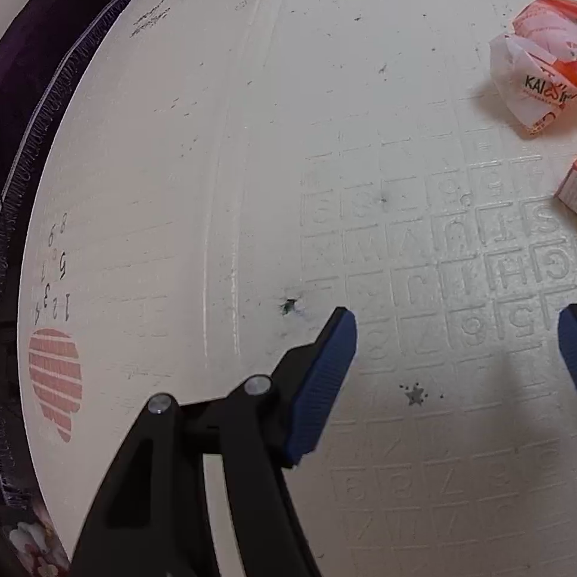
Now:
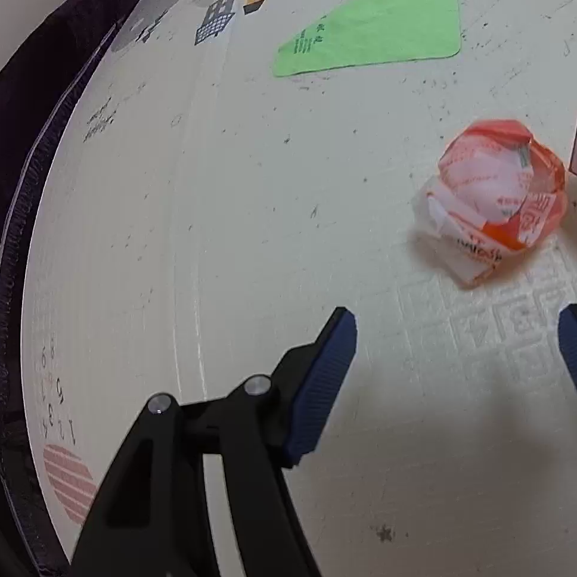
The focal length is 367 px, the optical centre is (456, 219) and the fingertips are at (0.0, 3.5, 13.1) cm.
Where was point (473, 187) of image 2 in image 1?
[546, 33]
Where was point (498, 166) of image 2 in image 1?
[566, 24]
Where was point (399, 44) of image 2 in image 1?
out of view
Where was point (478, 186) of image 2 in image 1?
[551, 32]
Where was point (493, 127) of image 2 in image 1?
[560, 1]
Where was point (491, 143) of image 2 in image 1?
[559, 10]
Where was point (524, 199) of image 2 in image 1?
out of view
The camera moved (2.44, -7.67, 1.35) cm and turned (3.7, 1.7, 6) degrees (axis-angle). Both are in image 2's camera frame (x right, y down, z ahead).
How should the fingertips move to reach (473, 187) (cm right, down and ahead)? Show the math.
In image 1: (546, 33)
Lens distortion: too large to triangulate
Depth by eye ≈ 16.7 cm
Right of the camera = (x - centre x) × depth / focal length = (473 - 456) × 16.7 / 367 = 0.8 cm
Down from the camera = (y - centre y) × depth / focal length = (187 - 219) × 16.7 / 367 = -1.5 cm
Offset = (right, down, depth) - fingertips = (0.8, -1.5, 16.7) - (0.0, 3.5, 13.1) = (0.8, -5.0, 3.6) cm
Between the fingers? no
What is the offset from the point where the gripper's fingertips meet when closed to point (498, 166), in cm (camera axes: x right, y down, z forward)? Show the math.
In image 1: (566, 24)
Lens distortion: too large to triangulate
Depth by eye ≈ 17.1 cm
Right of the camera = (x - centre x) × depth / focal length = (498 - 456) × 17.1 / 367 = 2.0 cm
Down from the camera = (y - centre y) × depth / focal length = (166 - 219) × 17.1 / 367 = -2.5 cm
Offset = (right, down, depth) - fingertips = (2.0, -2.5, 17.1) - (0.0, 3.5, 13.1) = (2.0, -6.0, 4.0) cm
Between the fingers? no
